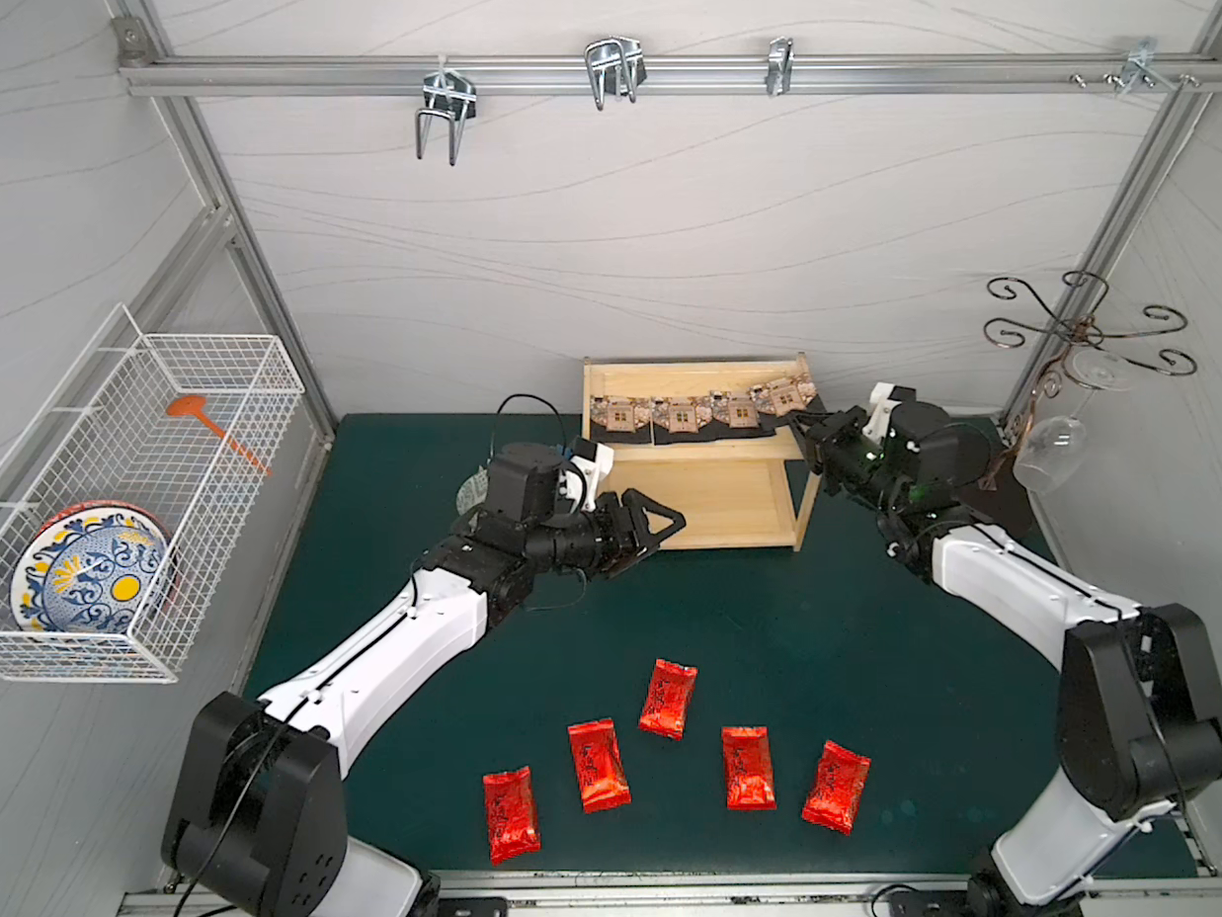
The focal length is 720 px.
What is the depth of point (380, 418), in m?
1.243
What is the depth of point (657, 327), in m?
1.138
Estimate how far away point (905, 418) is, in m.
0.708
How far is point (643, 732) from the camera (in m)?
0.877
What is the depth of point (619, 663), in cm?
95.5
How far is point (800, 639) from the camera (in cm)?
97.1
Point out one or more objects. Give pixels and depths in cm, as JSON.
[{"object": "orange plastic spatula", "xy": [186, 404], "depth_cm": 80.2}, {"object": "clear wine glass", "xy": [1052, 437], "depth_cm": 92.2}, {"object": "metal scroll cup stand", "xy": [1005, 333], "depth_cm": 87.7}, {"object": "white wire basket", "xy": [173, 443], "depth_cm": 77.4}]
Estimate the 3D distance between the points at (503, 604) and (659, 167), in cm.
61.8
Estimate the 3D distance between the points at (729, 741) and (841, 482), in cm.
34.0
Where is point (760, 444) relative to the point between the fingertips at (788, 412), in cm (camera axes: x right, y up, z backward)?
-3.1, -3.7, -2.5
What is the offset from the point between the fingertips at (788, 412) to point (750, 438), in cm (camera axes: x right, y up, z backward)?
-4.4, -3.0, -2.6
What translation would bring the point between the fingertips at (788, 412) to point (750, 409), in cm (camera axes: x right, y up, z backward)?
-3.9, 1.0, -5.6
